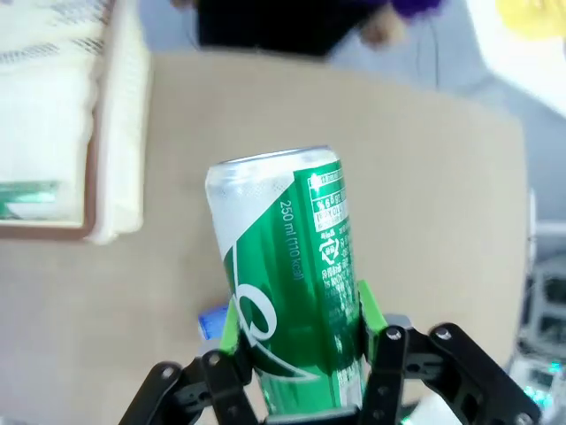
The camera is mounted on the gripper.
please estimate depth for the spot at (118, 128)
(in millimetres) 237 millimetres.
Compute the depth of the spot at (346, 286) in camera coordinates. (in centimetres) 10.9 centimetres.
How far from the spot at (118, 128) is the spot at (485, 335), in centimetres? 75.8 centimetres.
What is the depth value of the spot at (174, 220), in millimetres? 411 millimetres.
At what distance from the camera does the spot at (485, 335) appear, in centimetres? 57.8 centimetres.
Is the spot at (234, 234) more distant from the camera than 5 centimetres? Yes.
